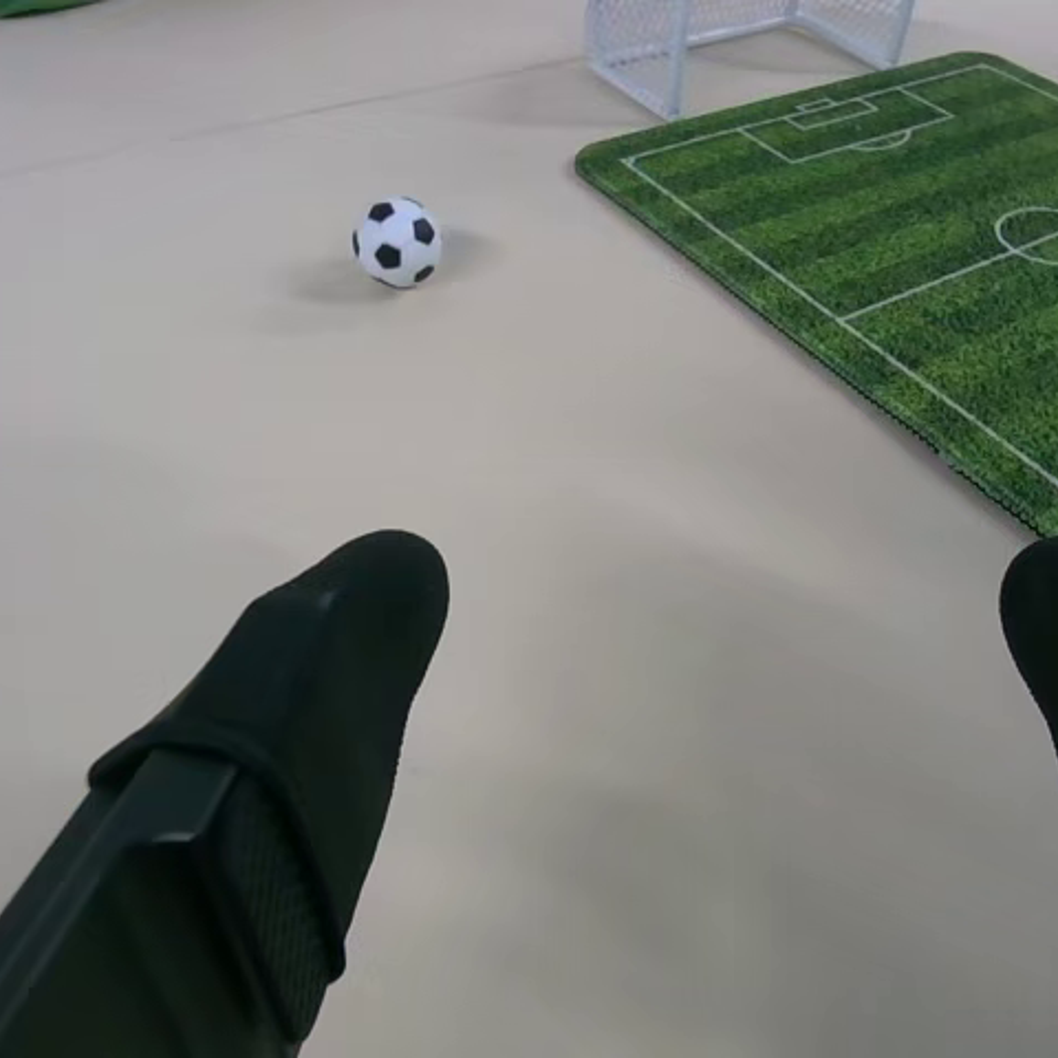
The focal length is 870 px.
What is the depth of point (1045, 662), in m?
0.097
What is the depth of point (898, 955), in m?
0.121
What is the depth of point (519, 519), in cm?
17.8
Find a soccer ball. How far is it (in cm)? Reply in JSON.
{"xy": [395, 243], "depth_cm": 23.3}
